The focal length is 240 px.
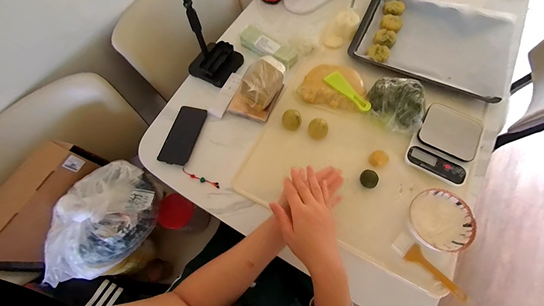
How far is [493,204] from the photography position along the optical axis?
3.936 feet

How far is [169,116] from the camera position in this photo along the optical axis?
0.613 metres

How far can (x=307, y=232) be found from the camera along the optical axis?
35.4 cm

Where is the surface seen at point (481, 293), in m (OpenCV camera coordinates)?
(0.936, 0.627, 1.055)

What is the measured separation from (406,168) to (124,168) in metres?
0.666

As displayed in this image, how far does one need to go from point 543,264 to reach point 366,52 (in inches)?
54.13

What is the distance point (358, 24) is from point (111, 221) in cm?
81.0

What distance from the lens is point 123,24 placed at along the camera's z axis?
2.160ft

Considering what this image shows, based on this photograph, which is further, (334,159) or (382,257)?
(334,159)

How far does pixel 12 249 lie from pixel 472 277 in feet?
5.363

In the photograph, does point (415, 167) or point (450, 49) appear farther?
point (450, 49)

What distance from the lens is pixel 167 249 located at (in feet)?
2.444

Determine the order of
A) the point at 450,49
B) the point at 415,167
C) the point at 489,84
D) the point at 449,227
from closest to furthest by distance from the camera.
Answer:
the point at 449,227
the point at 415,167
the point at 489,84
the point at 450,49

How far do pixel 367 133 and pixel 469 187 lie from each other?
0.243m

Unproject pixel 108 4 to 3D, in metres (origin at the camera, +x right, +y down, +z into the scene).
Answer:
(-0.534, -0.483, 0.771)

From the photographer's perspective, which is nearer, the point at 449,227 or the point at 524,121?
the point at 449,227

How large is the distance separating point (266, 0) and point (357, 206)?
701 mm

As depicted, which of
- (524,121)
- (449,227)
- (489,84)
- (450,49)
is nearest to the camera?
(449,227)

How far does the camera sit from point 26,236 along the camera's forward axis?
528 mm

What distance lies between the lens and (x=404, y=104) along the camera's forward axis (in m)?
0.536

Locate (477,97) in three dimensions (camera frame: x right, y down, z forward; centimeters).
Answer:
(52.5, -14.1, 60.6)

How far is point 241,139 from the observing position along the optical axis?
595 mm

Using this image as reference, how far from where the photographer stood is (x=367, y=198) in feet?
1.720
